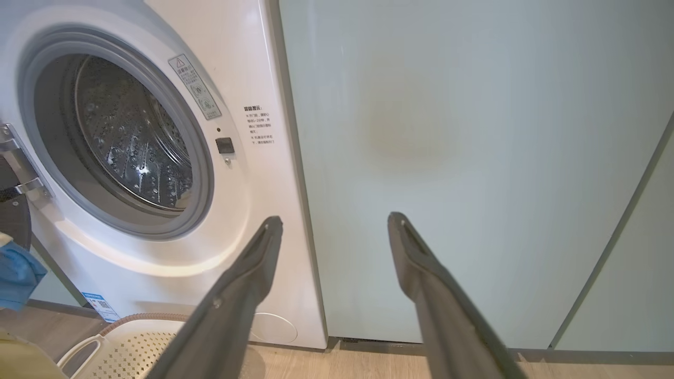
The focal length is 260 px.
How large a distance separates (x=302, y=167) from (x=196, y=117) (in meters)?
0.16

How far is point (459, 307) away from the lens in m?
0.07

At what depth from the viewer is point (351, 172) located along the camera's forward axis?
32.8 centimetres

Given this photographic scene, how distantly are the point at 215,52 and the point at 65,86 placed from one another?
33.6 cm

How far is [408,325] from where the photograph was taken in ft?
1.53

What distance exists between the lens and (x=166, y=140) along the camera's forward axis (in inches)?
17.24

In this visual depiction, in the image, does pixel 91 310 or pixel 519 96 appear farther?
pixel 91 310

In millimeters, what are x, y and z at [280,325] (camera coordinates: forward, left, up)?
(520, 117, -274)

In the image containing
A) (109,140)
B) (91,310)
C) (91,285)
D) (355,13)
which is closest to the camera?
(355,13)

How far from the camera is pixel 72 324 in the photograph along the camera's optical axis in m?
0.67

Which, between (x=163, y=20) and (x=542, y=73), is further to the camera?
(x=163, y=20)

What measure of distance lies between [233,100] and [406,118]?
0.663ft

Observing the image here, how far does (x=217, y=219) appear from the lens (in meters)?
0.42

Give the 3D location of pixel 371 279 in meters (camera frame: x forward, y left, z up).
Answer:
(0.420, -0.055, -0.145)

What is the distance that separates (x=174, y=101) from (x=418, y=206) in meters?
0.35

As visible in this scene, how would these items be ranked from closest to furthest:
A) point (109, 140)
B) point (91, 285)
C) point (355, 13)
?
1. point (355, 13)
2. point (109, 140)
3. point (91, 285)

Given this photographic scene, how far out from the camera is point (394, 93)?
10.80 inches

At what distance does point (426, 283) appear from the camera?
75 mm

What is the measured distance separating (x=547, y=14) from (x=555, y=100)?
0.272ft

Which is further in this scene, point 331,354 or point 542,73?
point 331,354

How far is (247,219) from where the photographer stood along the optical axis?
39.0cm

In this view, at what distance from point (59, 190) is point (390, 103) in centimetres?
60.7

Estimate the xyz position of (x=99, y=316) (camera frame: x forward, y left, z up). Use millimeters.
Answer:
(682, 667, -352)
